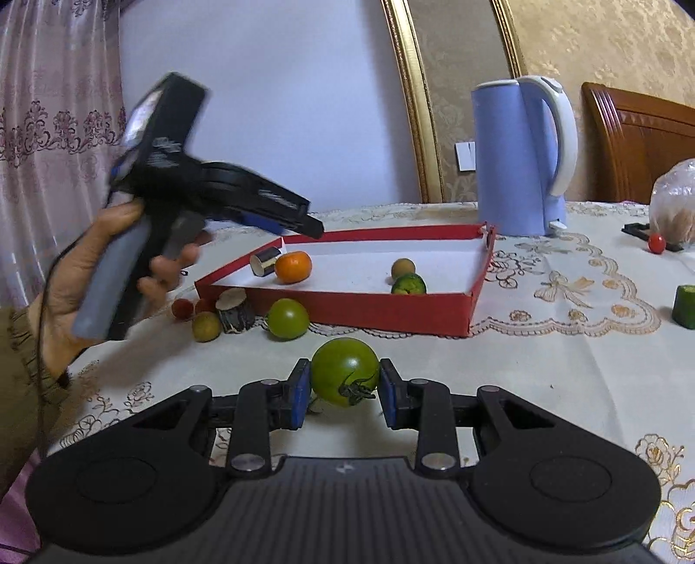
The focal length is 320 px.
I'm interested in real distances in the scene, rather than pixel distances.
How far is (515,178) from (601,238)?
0.15 meters

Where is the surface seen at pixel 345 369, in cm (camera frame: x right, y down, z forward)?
(0.1, 3.2, 12.9)

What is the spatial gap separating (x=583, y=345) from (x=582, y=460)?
0.577 ft

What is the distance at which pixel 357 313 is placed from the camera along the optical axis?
26.0 centimetres

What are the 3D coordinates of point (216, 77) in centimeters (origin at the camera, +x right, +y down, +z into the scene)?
(-50.2, -83.6, 101.0)

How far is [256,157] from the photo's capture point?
1.12m

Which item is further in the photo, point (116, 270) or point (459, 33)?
point (459, 33)

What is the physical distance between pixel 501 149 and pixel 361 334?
0.34 metres

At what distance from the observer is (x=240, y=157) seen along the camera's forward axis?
44.42 inches

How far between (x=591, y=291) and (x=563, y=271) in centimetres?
5.0

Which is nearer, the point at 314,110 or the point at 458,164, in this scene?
the point at 458,164

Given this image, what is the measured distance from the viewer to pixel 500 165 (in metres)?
0.40

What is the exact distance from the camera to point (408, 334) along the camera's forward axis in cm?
24.5

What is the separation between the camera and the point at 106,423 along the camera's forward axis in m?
0.19

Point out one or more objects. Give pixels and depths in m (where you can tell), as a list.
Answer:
- blue kettle (521, 156): 0.372 m
- yellowish fruit (206, 326): 0.288 m
- white floor (349, 273): 0.386 m
- green chunk (686, 306)
- dark cylinder (266, 261): 0.431 m
- green tomato (345, 371): 0.129 m

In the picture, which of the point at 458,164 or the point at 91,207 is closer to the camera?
the point at 458,164

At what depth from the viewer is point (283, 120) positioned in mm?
1042

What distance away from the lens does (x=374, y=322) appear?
256 mm
